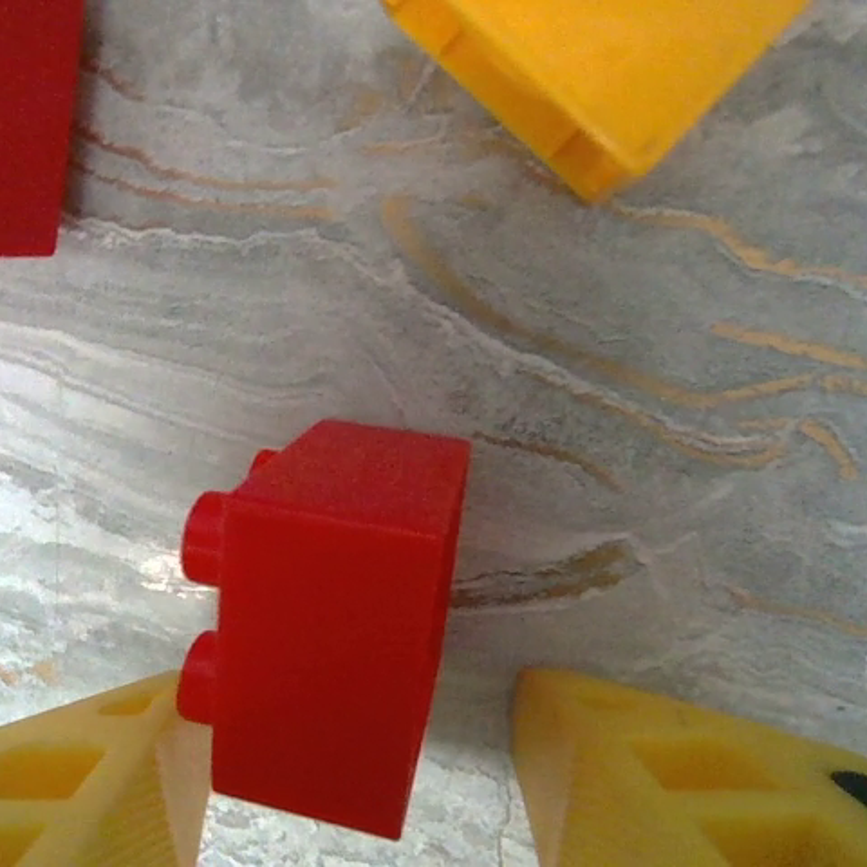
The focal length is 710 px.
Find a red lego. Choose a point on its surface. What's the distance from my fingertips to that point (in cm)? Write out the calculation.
Where the fingertips would meet: at (368, 701), depth ≈ 9.3 cm
Red lego: at (327, 555), depth ≈ 5.9 cm
Ahead = object depth − fingertip depth = 5.9 − 9.3 = -3.4 cm
Right of the fingertips ≈ -0.4 cm
Down from the fingertips ≈ -2.5 cm
Total distance = √(ahead² + right² + down²) = √((-3.4)² + (-0.4)² + (-2.5)²) = 4.2 cm
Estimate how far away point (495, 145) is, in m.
0.08
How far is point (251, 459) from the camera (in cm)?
9.3
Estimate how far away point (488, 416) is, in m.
0.09
